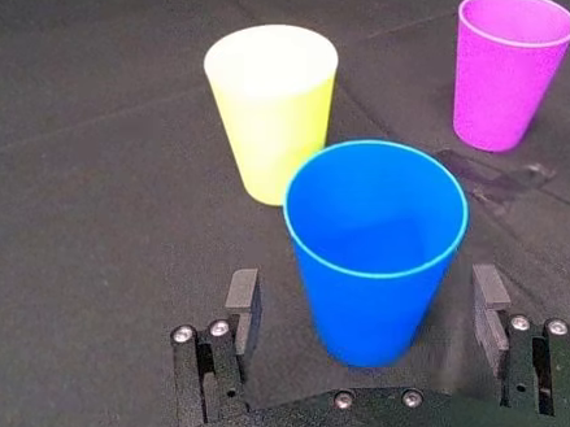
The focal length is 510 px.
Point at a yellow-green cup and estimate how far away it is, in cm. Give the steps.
Location: (270, 73)
Edges: (226, 129), (331, 93)
Size in pixels = √((331 - 226)² + (129 - 93)²) = 111 px
Real size ≈ 5.4 cm
Depth = focal length × real size / size in pixels = 510 × 5.4 / 111 = 24.8 cm
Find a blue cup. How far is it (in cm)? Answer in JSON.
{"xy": [374, 210], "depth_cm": 22.2}
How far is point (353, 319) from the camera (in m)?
0.181
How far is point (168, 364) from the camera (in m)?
0.217
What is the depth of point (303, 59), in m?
0.267
